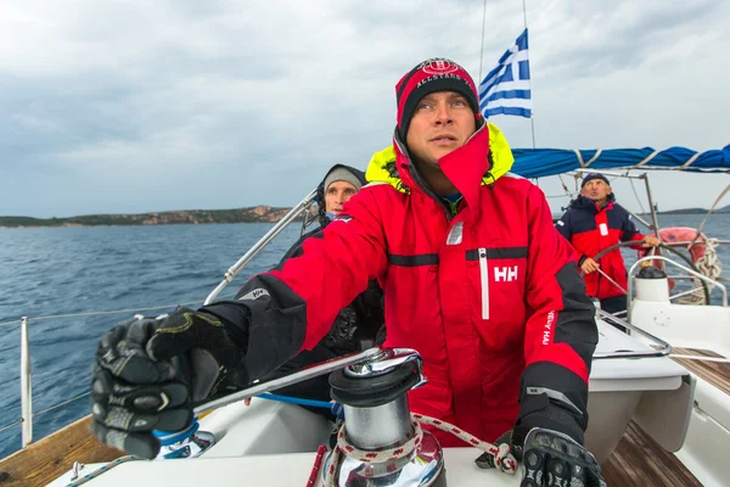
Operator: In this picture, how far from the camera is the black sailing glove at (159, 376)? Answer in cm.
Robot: 56.2
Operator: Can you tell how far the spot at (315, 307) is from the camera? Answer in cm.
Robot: 81.4
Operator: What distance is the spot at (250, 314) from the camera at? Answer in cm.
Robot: 70.6
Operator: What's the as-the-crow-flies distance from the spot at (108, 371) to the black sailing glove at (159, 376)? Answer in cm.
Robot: 5.3
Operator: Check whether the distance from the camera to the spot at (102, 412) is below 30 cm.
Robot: no
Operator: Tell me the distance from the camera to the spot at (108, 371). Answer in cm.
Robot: 55.1
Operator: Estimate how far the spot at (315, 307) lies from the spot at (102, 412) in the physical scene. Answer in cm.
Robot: 34.5
